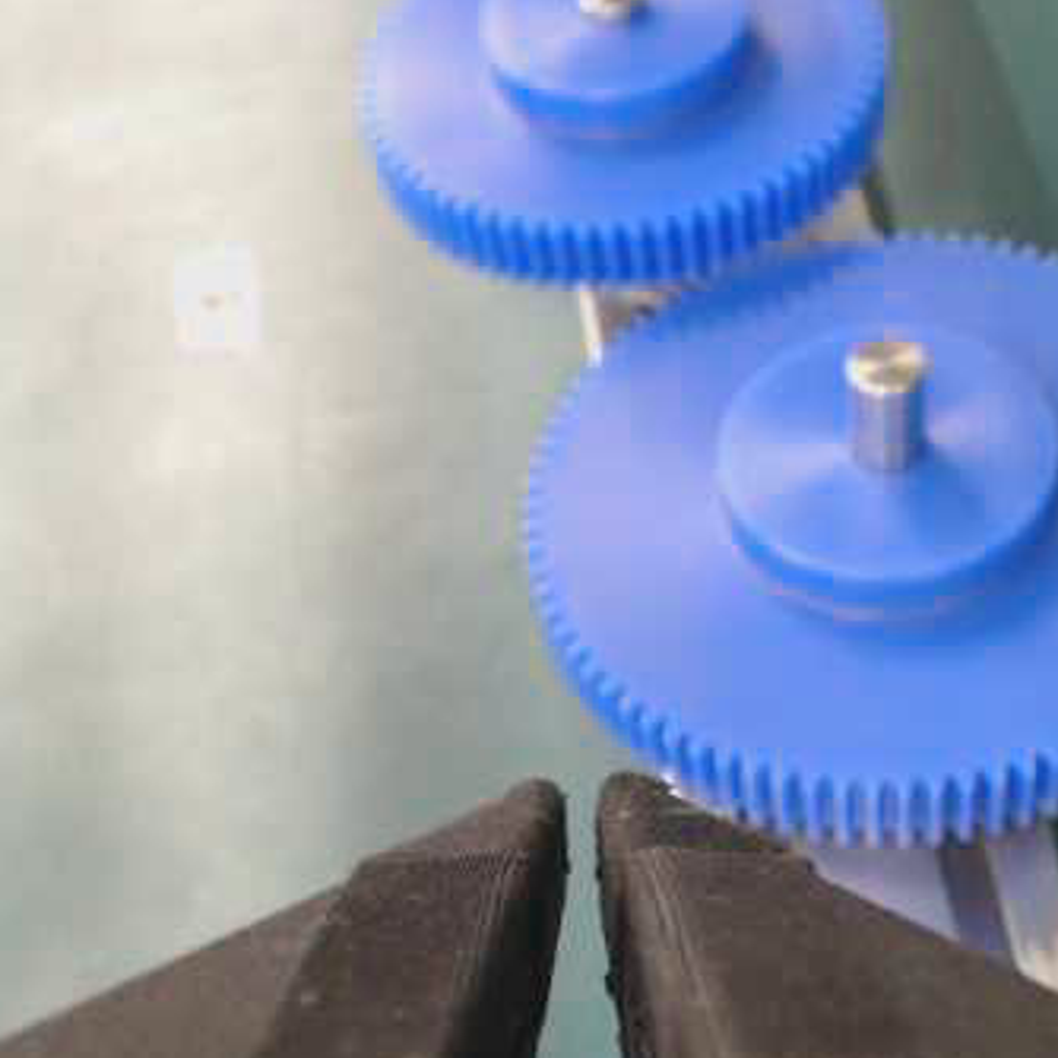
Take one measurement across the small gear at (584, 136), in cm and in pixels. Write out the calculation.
Actual size: about 9.2 cm
Edges: (365, 136), (875, 136)
Size in pixels = 875 - 365 = 510 px
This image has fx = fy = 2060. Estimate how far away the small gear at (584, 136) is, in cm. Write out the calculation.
Distance = focal length * actual size / size in pixels = 2060 * 9.2 / 510 = 37.2 cm
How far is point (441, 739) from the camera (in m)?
0.378
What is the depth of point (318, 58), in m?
0.495
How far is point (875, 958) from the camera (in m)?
0.107
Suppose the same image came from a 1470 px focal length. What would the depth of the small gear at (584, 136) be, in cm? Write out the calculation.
Distance = focal length * actual size / size in pixels = 1470 * 9.2 / 510 = 26.5 cm
